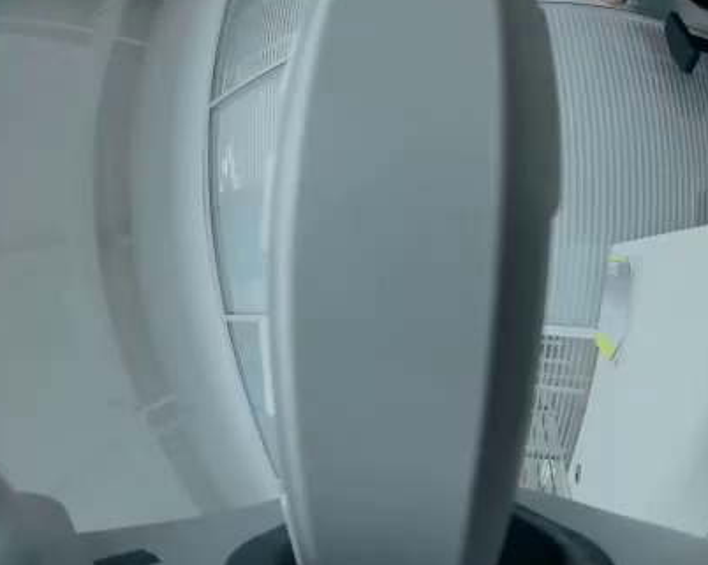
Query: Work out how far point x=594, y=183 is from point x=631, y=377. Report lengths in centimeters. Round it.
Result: About 49 cm.
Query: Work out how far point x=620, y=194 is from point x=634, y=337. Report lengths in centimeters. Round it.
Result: About 39 cm.
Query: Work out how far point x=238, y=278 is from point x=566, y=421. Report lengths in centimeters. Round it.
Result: About 133 cm.
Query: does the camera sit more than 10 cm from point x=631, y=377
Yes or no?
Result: Yes.
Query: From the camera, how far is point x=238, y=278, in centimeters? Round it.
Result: Maybe 115 cm.
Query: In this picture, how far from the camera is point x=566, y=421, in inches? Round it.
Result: The camera is 22 in from point x=566, y=421.
